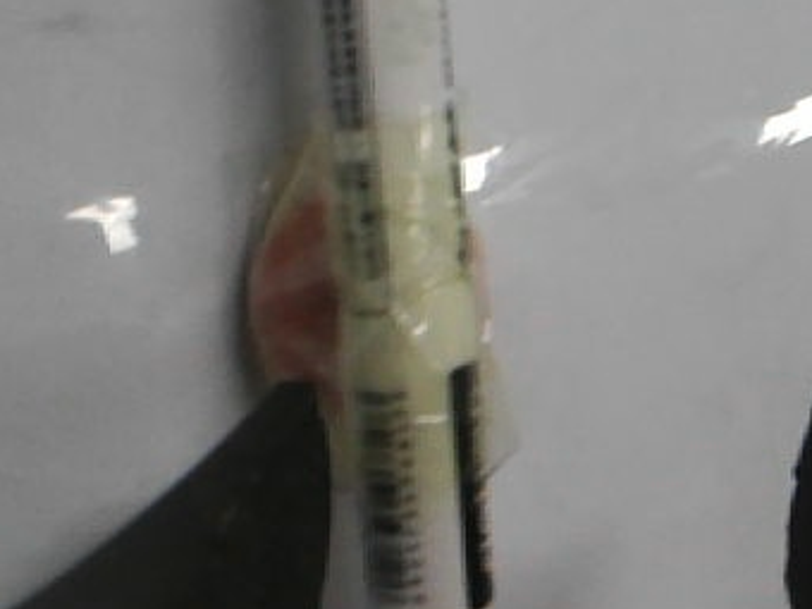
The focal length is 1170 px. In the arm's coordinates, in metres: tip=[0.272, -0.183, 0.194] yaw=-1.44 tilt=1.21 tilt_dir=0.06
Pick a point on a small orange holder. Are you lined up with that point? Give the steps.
Small orange holder: pixel (292, 292)
Spot straight below the gripper: (515, 591)
Offset right in the picture: about -0.030 m
Offset up in the picture: about 0.020 m
Picture right, in the arm's axes = (cos(yaw), sin(yaw)) = (cos(-1.44), sin(-1.44)) = (0.130, -0.991)
Picture up, in the arm's axes = (-sin(yaw), cos(yaw)) = (0.991, 0.130)
Move = offset right * picture right + offset up * picture up = -0.030 * (0.130, -0.991) + 0.020 * (0.991, 0.130) = (0.016, 0.032) m
Goal = tip + move = (0.272, -0.183) + (0.016, 0.032) = (0.288, -0.151) m
Distance to move = sqrt(0.016^2 + 0.032^2) = 0.036 m
Lined up (within 0.02 m)? 0.036 >= 0.02, so no
